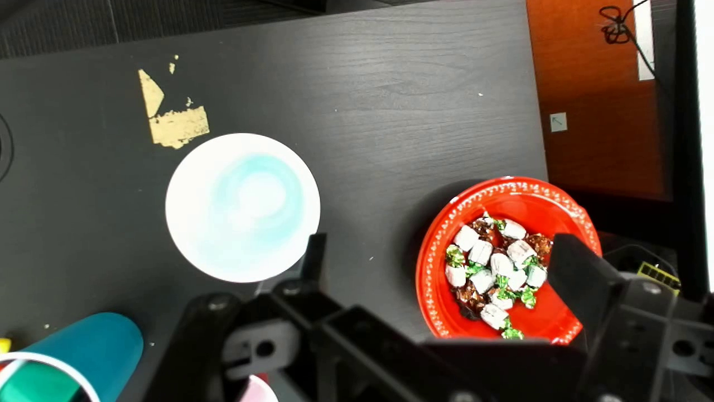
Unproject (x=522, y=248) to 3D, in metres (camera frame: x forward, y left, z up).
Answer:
(0.385, -0.153, -0.044)

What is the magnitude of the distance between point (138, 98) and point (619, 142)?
4.359ft

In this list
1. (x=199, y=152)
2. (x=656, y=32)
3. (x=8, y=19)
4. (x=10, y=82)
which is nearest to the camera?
(x=199, y=152)

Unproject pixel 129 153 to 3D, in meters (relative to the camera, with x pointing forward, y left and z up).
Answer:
(0.362, 0.204, 0.042)

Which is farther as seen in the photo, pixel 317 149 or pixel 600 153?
pixel 600 153

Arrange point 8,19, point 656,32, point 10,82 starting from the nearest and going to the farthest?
point 10,82, point 8,19, point 656,32

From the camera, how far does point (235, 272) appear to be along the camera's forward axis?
0.26 metres

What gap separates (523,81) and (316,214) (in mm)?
266

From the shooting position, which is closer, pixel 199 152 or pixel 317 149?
pixel 199 152

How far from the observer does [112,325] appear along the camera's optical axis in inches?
13.66

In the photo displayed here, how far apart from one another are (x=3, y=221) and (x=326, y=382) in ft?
1.30

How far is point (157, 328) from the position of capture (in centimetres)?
38.0

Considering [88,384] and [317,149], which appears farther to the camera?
[317,149]

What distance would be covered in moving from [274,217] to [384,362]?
303 mm

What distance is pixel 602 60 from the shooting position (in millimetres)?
1204

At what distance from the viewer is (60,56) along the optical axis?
34.7 cm

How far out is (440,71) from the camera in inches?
15.42

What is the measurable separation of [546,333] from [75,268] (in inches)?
16.88

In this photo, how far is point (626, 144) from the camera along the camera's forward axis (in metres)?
1.25

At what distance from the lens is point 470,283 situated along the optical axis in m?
0.40

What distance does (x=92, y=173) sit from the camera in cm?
36.0

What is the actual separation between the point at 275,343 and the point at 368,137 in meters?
0.29

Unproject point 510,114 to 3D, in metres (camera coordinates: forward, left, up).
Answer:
(0.405, -0.148, 0.086)
